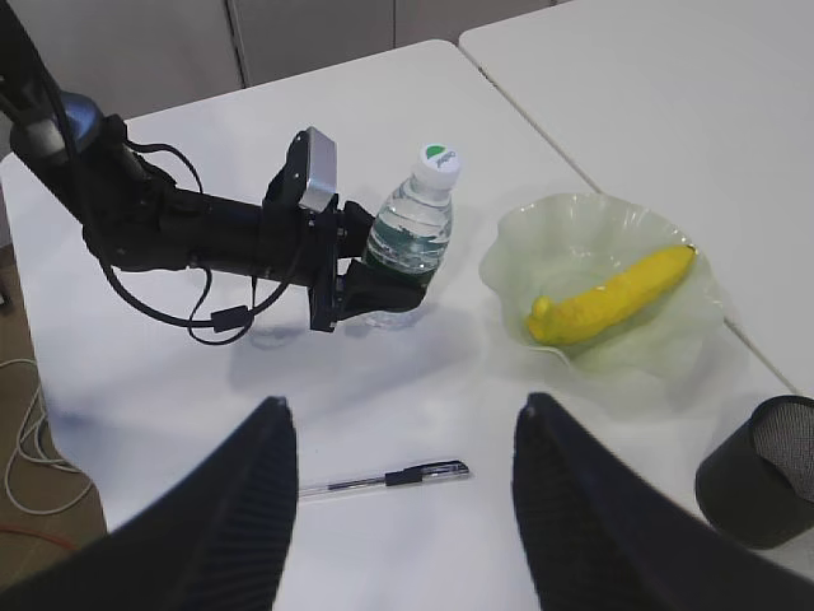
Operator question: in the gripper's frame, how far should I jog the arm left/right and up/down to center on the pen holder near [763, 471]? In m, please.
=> In the gripper's frame, pointing the fingers straight at the pen holder near [763, 471] calls for a shift of 0.247 metres to the right and 0.219 metres down.
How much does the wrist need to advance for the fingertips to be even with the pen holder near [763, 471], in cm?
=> For the fingertips to be even with the pen holder near [763, 471], the arm must advance 22.7 centimetres.
